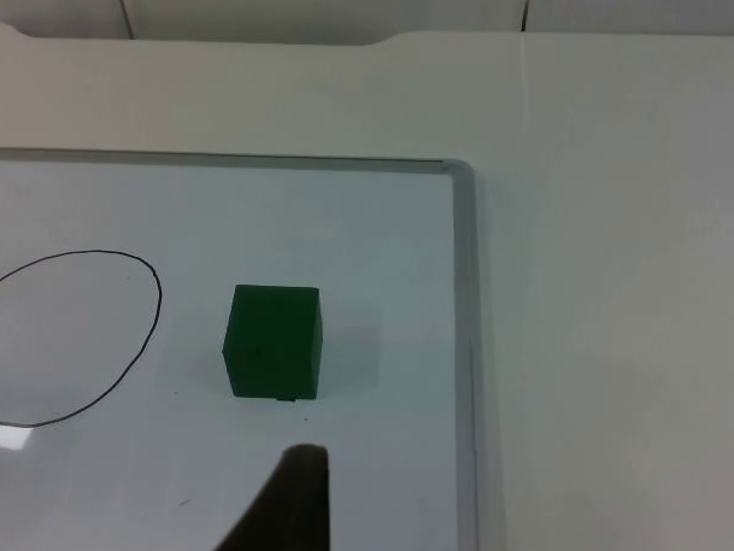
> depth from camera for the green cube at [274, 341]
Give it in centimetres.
40.3 cm
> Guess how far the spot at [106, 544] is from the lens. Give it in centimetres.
38.0 cm
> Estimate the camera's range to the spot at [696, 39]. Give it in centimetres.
70.1 cm
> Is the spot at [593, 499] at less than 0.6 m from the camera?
Yep
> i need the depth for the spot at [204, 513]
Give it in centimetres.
39.0 cm
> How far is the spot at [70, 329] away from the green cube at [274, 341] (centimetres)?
15.9 cm
